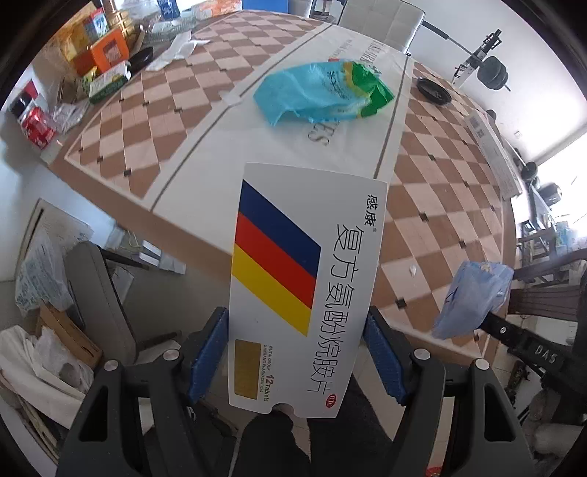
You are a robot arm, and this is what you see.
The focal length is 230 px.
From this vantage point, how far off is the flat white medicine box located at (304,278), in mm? It's 99 mm away.
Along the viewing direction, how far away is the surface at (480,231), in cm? The depth is 31.7 cm.
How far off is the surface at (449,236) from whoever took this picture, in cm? Its depth is about 30.3 cm.
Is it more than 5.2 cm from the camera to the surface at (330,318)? Yes
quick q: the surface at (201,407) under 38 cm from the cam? No
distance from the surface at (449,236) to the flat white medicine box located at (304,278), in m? Roughly 0.323 m.
